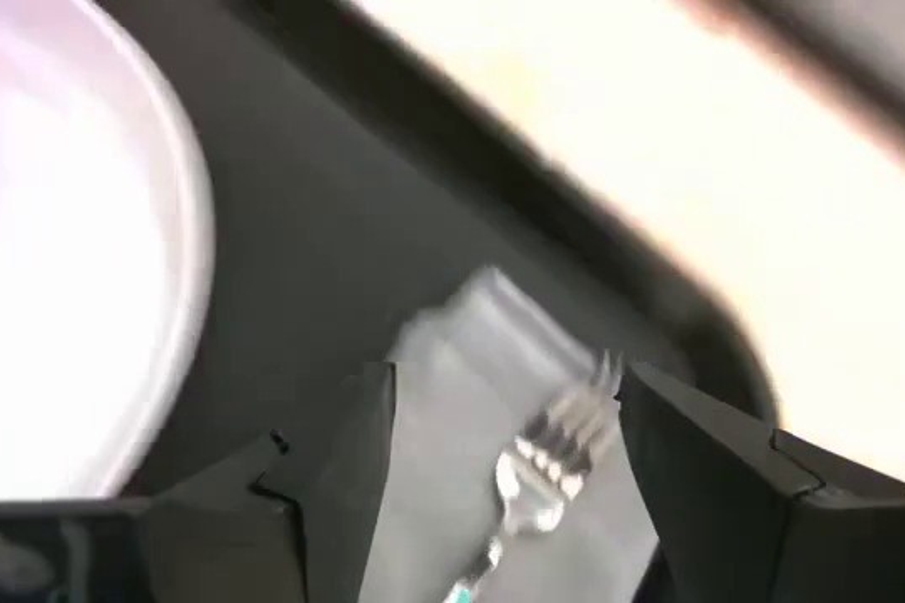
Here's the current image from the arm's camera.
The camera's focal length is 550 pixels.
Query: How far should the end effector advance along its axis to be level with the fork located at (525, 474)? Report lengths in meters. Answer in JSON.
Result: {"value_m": 0.066}
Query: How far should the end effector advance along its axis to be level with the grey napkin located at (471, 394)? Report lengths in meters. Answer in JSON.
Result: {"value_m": 0.079}
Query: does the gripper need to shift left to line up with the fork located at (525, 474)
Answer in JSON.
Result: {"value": false}
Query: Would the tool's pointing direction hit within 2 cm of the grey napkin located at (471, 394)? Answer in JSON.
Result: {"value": false}
